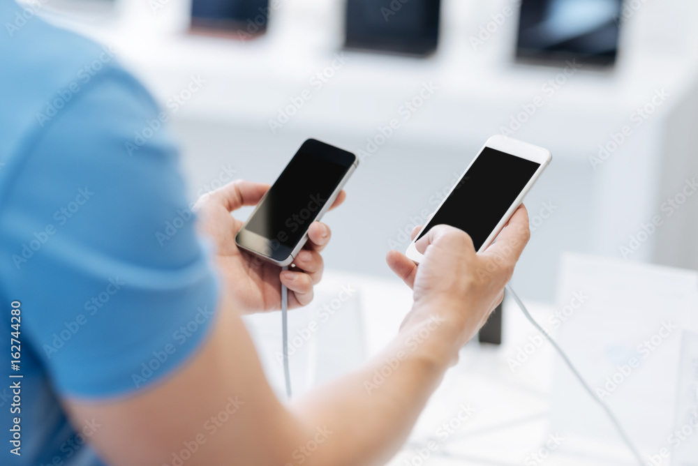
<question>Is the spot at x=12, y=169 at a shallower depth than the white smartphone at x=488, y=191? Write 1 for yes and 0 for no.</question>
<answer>1</answer>
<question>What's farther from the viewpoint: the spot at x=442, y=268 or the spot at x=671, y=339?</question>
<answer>the spot at x=671, y=339</answer>
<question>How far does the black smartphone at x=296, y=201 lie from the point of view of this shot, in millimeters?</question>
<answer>853 mm</answer>
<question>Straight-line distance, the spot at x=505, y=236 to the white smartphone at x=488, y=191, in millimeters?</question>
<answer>55 mm</answer>
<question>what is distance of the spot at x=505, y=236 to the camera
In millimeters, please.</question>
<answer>781 mm</answer>
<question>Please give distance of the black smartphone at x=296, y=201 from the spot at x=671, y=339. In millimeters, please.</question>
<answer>321 mm</answer>
